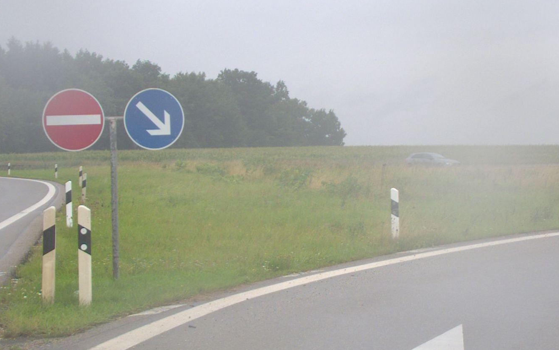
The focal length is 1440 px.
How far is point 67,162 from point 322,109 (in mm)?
3180

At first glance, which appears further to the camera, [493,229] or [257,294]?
[493,229]

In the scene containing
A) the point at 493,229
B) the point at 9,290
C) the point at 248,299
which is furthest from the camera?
the point at 493,229

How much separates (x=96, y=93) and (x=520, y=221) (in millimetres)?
17535

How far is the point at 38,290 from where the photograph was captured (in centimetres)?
1710

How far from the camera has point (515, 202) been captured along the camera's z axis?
37.4 metres

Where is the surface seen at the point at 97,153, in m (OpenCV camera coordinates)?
(-2.20, -0.26, 17.52)

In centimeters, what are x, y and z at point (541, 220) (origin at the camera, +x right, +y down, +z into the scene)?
(566, 97, 3108)

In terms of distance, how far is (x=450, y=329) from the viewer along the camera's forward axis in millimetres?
13655

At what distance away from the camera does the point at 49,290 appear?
17348mm

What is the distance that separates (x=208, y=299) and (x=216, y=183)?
251 centimetres

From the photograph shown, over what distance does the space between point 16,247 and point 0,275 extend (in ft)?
1.27

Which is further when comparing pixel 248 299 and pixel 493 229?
pixel 493 229

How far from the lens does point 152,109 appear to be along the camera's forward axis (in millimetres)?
17604

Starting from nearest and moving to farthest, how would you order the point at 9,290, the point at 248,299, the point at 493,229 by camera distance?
the point at 248,299
the point at 9,290
the point at 493,229

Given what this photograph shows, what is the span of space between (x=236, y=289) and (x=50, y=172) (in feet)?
8.62

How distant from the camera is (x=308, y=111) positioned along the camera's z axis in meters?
17.6

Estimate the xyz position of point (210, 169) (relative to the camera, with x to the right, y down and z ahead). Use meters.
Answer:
(-0.83, -0.07, 17.59)

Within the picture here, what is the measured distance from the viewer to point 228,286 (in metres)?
17.0

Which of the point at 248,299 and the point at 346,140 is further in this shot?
the point at 346,140

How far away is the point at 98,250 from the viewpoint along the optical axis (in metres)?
14.6

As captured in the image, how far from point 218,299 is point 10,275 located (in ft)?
10.2

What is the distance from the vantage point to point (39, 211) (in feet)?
56.8
